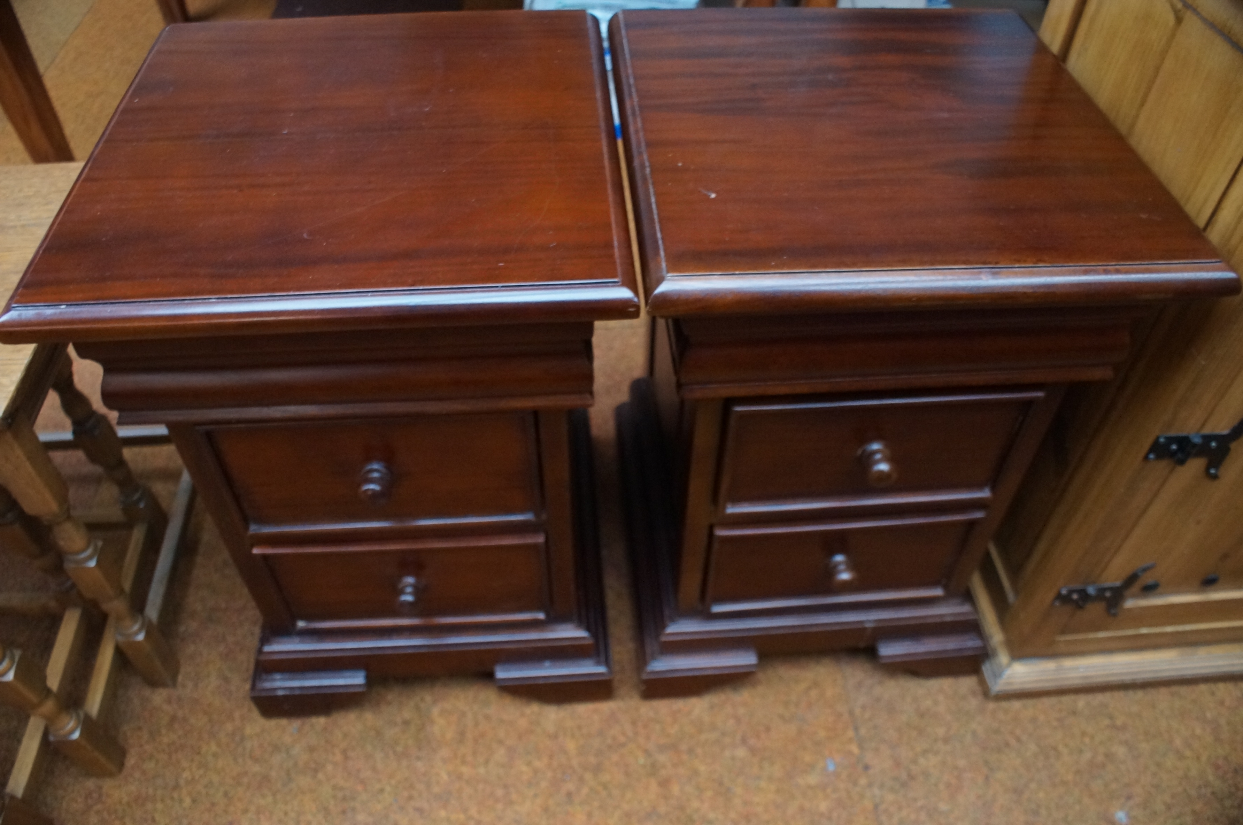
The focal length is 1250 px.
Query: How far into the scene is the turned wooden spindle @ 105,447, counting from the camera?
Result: 4.7 feet.
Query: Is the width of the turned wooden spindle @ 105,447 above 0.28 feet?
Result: No.
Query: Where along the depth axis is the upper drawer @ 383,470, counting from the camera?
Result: 3.7 feet.
